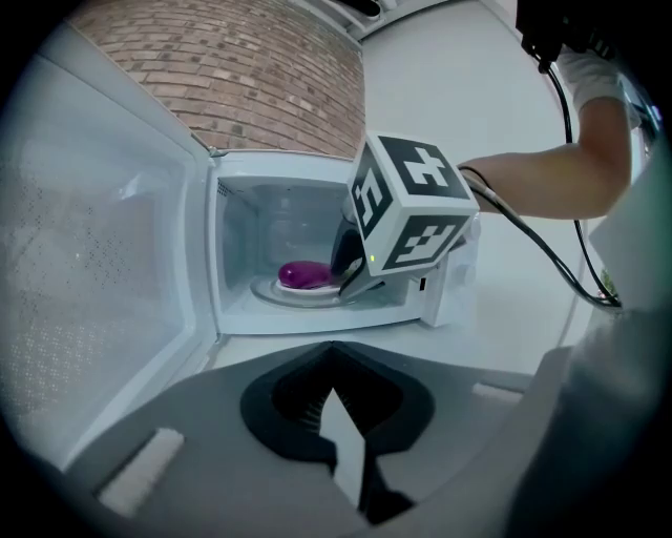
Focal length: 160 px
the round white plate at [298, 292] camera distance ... 24.0 centimeters
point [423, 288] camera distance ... 24.6 centimeters
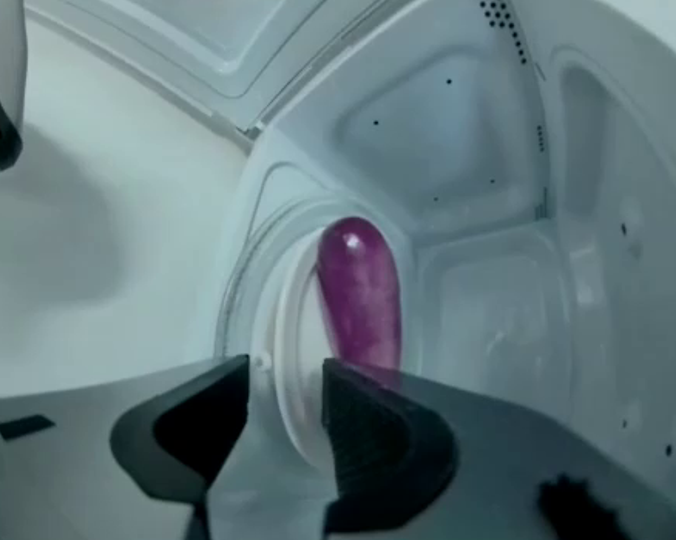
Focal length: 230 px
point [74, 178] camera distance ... 8.3 centimeters
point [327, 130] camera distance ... 15.7 centimeters
